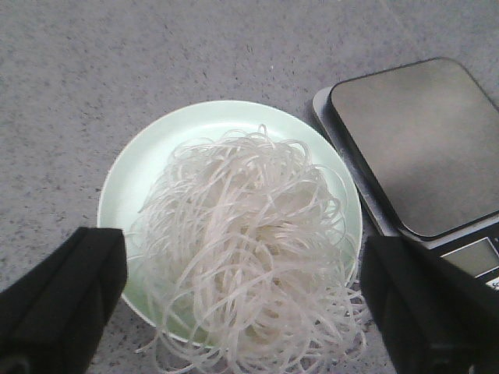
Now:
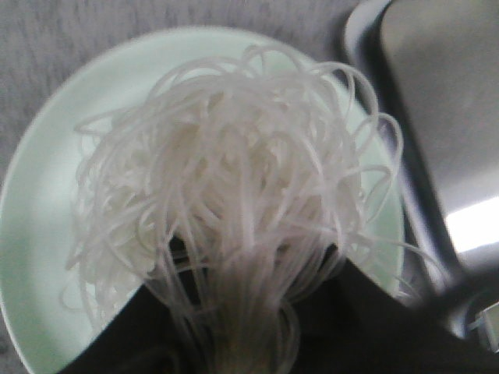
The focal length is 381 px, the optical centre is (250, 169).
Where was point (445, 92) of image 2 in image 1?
[374, 131]
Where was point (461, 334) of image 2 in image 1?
hidden
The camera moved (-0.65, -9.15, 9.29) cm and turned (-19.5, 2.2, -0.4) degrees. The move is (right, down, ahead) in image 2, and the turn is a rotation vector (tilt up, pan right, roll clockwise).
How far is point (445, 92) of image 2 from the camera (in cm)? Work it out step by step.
Match in image 1: (374, 131)
Lens distortion: small
Without the rotation = (374, 131) rotated by (19.5, -2.2, 0.4) degrees = (370, -8)
Disparity in y = -8 - 92 = -100 px
Pixels from centre = -8 - 169 = -177 px
Depth = (focal length × move down - pixels from centre × move ahead) / disparity = (381 × (-9.15) - (-177) × 9.29) / (-100) = (-3486.15 - (-1644.33)) / (-100) = -1841.82 / (-100) = 18.4 cm
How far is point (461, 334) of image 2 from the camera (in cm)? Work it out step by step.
Match in image 1: hidden, so can't triangulate
Depth ≈ 18.6 cm
